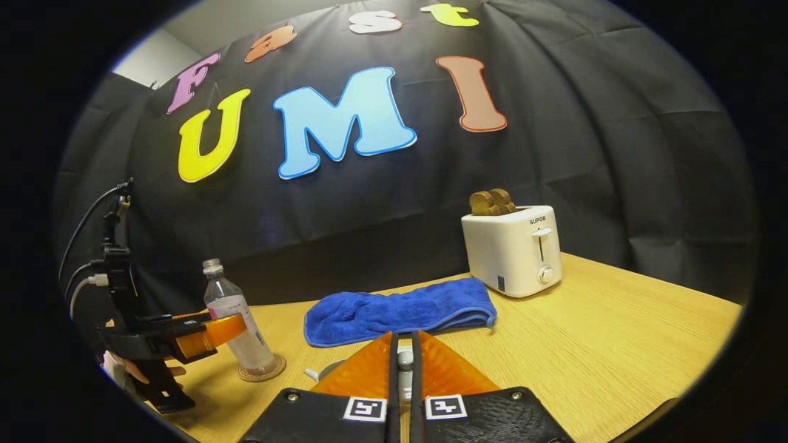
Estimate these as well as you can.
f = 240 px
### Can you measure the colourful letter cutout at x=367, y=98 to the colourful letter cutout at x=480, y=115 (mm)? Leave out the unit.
313

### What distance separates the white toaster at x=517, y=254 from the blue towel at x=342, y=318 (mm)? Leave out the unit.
303

